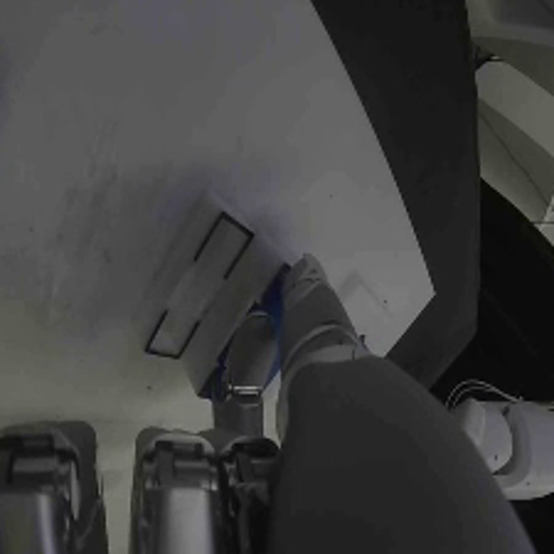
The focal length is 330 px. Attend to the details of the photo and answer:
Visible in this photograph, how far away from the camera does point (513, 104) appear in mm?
1124

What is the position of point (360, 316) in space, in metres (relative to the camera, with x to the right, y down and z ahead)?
(0.065, 0.023, 0.251)

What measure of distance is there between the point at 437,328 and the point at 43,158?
1.462ft

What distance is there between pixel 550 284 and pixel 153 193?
151.3 cm

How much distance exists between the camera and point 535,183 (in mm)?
1154

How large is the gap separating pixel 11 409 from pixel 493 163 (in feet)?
5.247

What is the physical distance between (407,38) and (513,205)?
4.816 ft

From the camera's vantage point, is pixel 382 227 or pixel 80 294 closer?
pixel 80 294

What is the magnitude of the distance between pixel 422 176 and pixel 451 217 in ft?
0.261

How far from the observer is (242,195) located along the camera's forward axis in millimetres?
137

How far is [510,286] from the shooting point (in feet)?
3.777

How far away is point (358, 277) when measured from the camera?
22.2 cm

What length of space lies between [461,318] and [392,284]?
302 millimetres

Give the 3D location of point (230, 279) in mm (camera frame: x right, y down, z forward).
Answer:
(-21, 1, 149)

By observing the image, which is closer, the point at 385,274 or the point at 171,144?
the point at 171,144

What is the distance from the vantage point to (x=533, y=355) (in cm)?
104.5

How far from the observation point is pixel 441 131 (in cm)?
19.3

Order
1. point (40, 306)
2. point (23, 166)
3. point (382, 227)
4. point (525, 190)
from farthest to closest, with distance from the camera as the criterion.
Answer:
point (525, 190)
point (382, 227)
point (40, 306)
point (23, 166)

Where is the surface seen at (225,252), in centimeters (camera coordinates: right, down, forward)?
(-2.2, -0.9, 14.3)

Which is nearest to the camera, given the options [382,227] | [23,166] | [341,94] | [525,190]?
[23,166]

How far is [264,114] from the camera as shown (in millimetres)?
124

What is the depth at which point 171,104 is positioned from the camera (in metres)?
0.101

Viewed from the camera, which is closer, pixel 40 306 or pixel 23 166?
pixel 23 166
